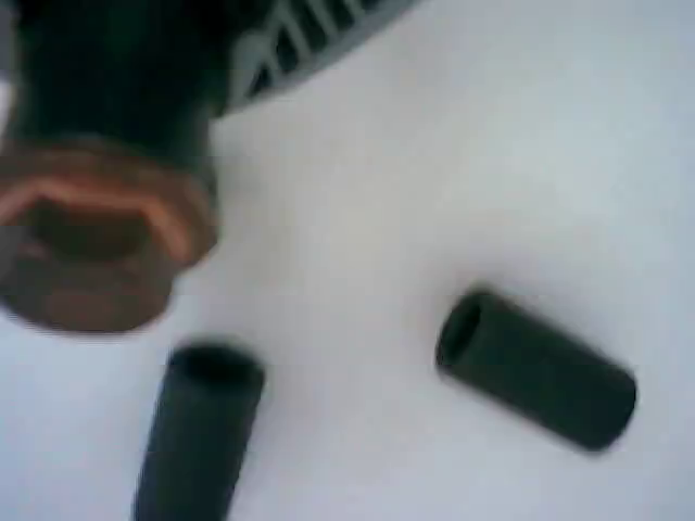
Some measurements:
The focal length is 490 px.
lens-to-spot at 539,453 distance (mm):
176
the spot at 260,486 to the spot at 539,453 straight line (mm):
100
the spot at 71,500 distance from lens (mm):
171
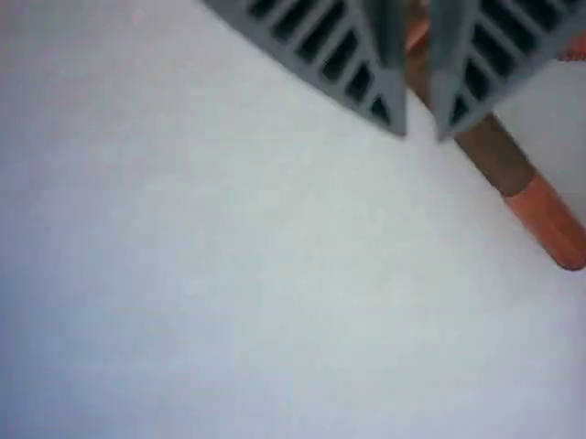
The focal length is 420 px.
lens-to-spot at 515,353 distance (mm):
164
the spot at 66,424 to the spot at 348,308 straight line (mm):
122
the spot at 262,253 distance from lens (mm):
189
